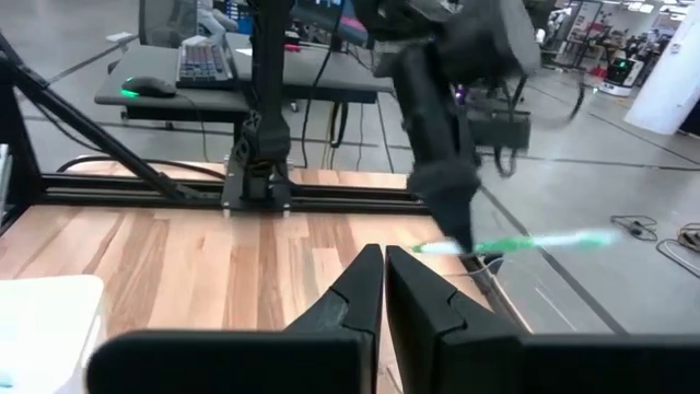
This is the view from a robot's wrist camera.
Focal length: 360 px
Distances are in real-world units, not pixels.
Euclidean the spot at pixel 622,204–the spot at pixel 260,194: 364 cm
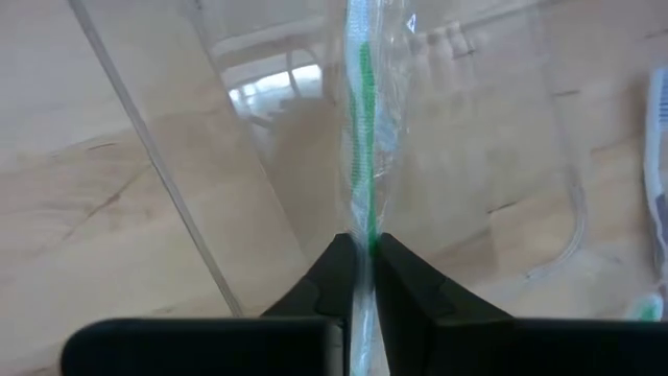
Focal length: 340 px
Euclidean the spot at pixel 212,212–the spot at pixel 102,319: 8 cm
